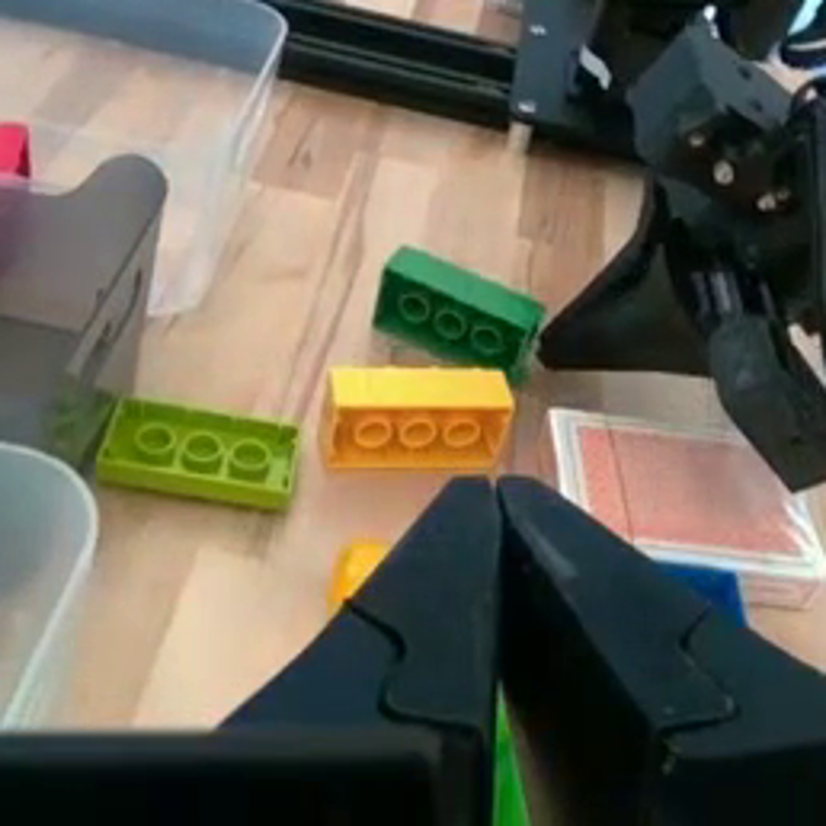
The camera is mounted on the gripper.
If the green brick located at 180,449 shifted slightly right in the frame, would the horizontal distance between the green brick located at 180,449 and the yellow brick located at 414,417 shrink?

yes

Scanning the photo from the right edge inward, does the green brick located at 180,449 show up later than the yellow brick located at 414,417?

yes

